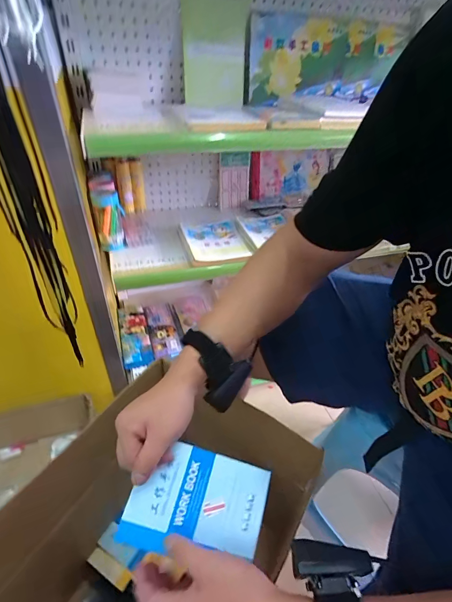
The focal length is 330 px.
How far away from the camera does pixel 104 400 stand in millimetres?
838

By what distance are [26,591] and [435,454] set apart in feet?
2.369

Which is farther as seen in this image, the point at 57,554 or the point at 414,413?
the point at 57,554

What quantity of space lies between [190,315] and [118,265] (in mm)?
321

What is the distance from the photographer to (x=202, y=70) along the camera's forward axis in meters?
0.768

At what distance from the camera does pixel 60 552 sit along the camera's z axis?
2.057 feet

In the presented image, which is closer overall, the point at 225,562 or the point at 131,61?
the point at 225,562

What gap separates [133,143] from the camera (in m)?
0.552

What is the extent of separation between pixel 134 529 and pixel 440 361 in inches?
13.30

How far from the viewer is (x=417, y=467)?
421mm

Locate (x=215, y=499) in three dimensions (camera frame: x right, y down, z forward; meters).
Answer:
(-0.012, 0.213, 0.342)

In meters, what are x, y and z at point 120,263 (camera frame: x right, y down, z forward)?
(-0.239, -0.083, 0.738)

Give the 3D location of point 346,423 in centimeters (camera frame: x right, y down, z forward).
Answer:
(21.9, 22.3, 58.4)

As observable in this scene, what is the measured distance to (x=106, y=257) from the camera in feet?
2.591

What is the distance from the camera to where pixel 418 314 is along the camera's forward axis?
0.315 metres

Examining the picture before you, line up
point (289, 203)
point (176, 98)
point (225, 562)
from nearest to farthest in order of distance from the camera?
1. point (225, 562)
2. point (176, 98)
3. point (289, 203)

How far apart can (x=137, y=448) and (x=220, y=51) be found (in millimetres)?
844

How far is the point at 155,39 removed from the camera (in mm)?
736

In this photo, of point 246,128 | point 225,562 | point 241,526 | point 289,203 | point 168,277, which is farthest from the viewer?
point 289,203

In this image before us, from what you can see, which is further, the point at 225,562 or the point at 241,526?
the point at 241,526

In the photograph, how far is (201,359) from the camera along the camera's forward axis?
1.218ft

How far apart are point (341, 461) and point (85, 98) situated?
36.35 inches

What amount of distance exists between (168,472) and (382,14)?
110.0 cm
